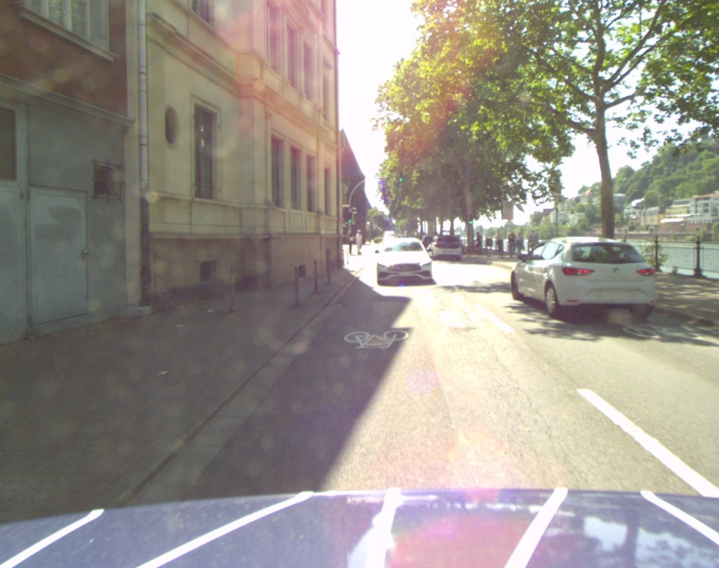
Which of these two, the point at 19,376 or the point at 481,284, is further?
the point at 481,284

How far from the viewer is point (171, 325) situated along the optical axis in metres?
9.34

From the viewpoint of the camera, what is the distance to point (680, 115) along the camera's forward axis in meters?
16.0

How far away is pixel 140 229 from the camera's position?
9236mm

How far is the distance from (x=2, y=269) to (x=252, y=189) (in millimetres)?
6910

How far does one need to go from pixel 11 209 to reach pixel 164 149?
3421mm

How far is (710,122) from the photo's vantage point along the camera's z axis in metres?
16.4

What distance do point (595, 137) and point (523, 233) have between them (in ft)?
35.4

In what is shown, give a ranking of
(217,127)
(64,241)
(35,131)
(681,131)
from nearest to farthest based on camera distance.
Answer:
(35,131), (64,241), (217,127), (681,131)

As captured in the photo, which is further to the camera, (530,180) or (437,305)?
(530,180)

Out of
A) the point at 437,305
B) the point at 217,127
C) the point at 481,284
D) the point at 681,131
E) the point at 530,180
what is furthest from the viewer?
the point at 530,180

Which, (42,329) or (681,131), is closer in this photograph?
(42,329)

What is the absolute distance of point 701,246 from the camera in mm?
14786

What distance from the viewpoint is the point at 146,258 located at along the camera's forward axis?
945 cm

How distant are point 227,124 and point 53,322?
6611 millimetres

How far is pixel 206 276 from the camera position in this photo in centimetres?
1221

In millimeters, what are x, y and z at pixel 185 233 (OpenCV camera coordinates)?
(-3680, -1116, 10841)

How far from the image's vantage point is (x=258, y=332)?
8.82 meters

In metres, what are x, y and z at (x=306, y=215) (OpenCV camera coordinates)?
(-1.81, -2.47, 17.54)

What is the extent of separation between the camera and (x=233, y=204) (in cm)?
1301

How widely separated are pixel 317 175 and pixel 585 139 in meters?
11.7

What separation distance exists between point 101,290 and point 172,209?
89.7 inches

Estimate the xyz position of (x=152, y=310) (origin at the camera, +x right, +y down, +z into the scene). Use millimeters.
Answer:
(-3816, 463, 9618)
